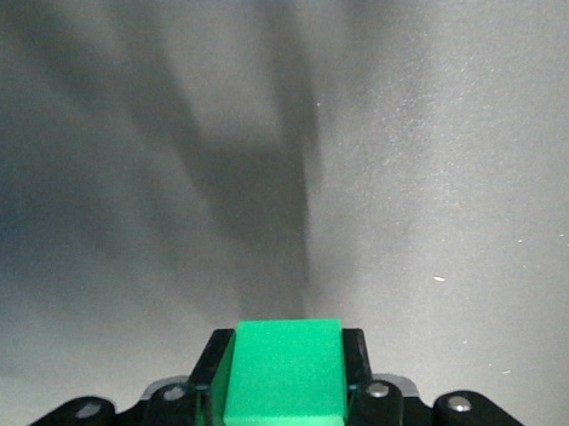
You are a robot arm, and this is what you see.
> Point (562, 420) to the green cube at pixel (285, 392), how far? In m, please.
0.246 m
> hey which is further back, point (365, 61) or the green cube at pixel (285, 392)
Point (365, 61)
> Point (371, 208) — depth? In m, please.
0.195 m
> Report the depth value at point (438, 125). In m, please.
0.167 m
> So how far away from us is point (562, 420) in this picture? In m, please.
0.285 m
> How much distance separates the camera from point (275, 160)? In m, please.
0.184 m
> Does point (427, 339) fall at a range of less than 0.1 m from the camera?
No
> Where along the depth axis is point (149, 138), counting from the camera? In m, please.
0.184 m
